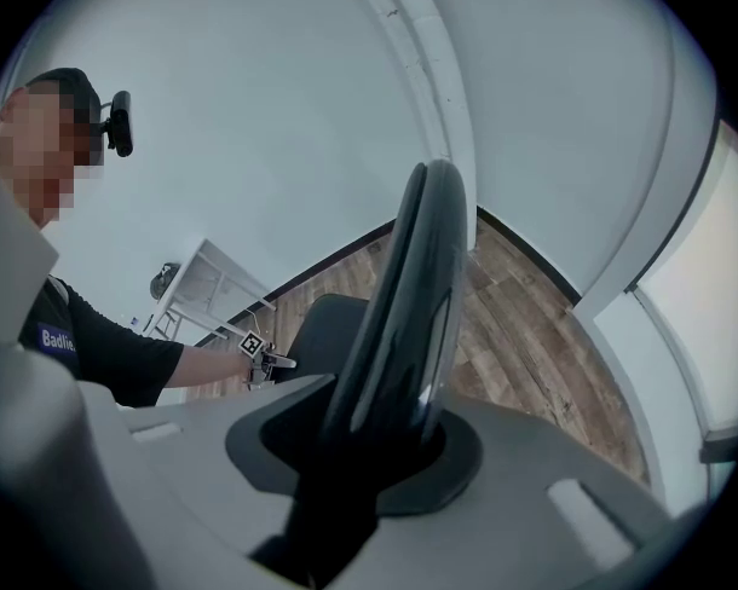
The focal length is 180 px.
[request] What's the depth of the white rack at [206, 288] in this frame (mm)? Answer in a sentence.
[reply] From the look of it, the white rack at [206, 288] is 975 mm from the camera.
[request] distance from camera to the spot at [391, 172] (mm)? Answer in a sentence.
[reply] The spot at [391, 172] lies at roughly 1003 mm from the camera.
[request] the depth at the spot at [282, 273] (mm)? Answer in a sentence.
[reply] The camera sees the spot at [282, 273] at a depth of 1389 mm.
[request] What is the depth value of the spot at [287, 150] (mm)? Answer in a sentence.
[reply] The z-distance from the camera to the spot at [287, 150] is 757 mm.
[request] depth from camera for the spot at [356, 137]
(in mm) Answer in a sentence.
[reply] The estimated depth of the spot at [356, 137] from the camera is 800 mm.
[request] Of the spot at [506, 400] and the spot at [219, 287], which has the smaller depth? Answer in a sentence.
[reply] Of the spot at [506, 400] and the spot at [219, 287], the shallower in depth is the spot at [506, 400].
